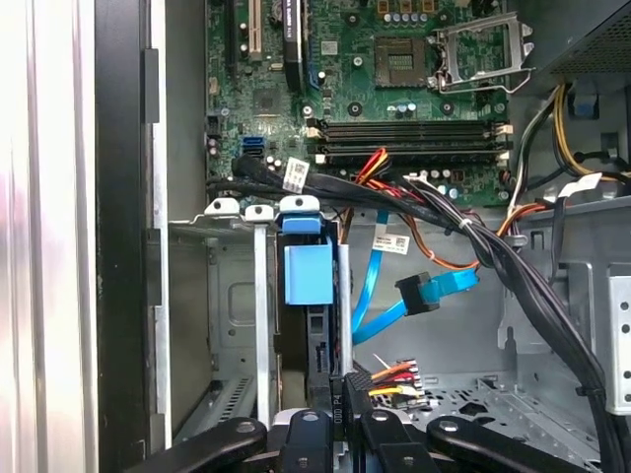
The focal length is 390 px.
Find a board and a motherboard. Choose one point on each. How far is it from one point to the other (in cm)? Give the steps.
Board: at (250, 99), depth: about 31.5 cm
Motherboard: at (320, 83), depth: about 31.6 cm
Difference in the image plane: about 5.8 cm
Depth difference = 31.6 - 31.5 = 0.1 cm
Total distance = sqrt(difference in the image plane^2 + depth difference^2) = sqrt(5.8^2 + 0.1^2) = 5.8 cm
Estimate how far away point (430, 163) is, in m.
0.310
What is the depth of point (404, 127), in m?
0.308
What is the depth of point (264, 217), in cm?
17.1
